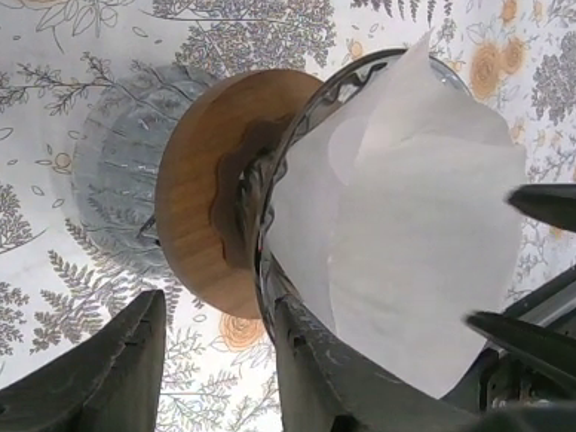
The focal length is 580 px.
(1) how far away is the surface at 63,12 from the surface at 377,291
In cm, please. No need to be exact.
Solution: About 20 centimetres
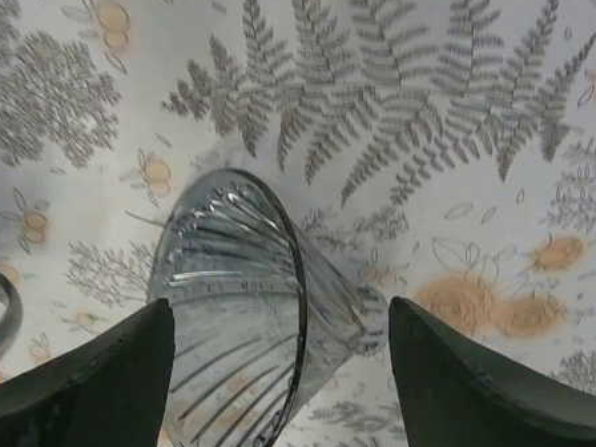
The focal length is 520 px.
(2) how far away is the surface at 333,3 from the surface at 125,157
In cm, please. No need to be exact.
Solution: About 10 centimetres
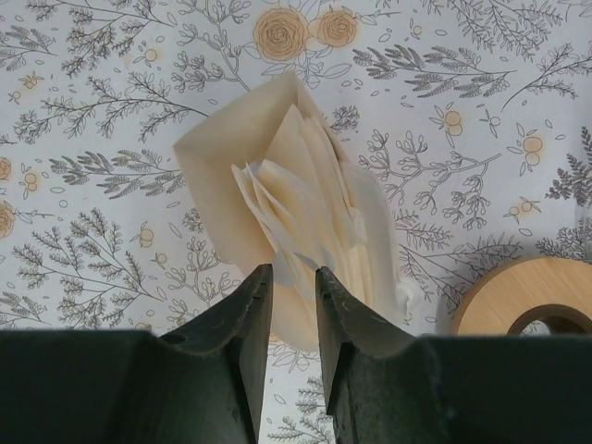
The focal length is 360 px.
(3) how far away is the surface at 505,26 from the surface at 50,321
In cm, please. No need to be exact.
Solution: About 40 centimetres
